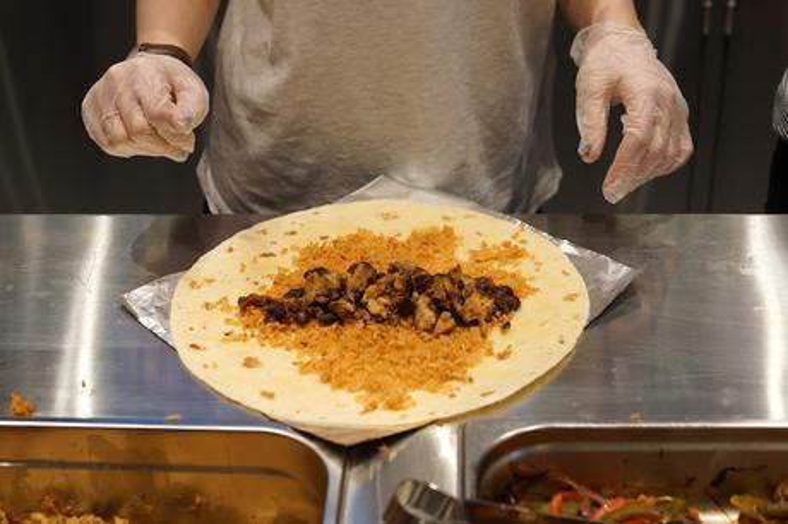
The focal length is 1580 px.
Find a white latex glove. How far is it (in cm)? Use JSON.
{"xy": [641, 101], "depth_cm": 130.2}
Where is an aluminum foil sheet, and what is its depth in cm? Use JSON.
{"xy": [581, 257], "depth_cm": 131.9}
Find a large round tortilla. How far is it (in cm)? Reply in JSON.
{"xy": [328, 403], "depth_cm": 115.4}
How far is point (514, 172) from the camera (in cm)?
145.9
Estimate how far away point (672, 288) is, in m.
1.285
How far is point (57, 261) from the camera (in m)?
1.341
